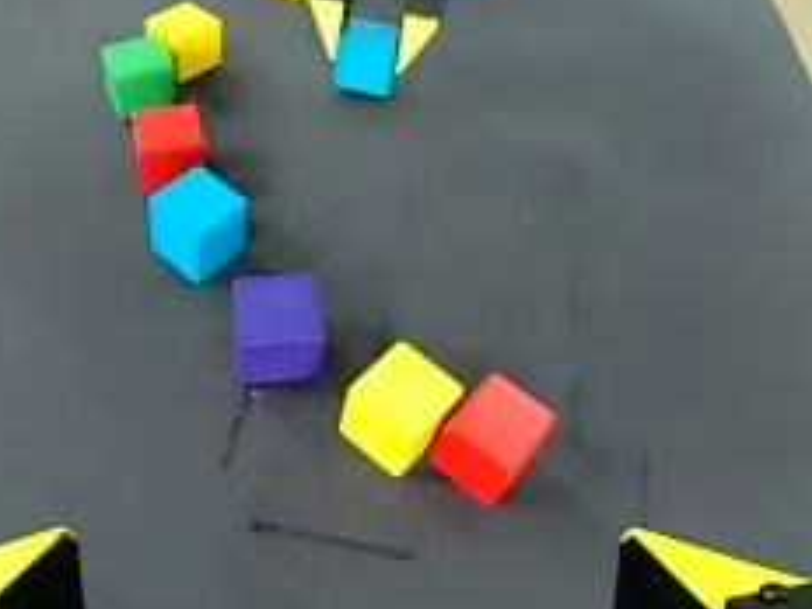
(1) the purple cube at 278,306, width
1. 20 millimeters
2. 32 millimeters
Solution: 2. 32 millimeters
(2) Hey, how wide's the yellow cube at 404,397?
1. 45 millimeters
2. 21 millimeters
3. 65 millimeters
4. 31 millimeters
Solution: 4. 31 millimeters
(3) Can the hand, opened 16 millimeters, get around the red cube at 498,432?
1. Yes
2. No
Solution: 2. No
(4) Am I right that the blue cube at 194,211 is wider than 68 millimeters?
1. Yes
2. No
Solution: 2. No
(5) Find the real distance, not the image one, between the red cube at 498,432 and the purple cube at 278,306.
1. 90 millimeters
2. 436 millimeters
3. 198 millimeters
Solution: 1. 90 millimeters
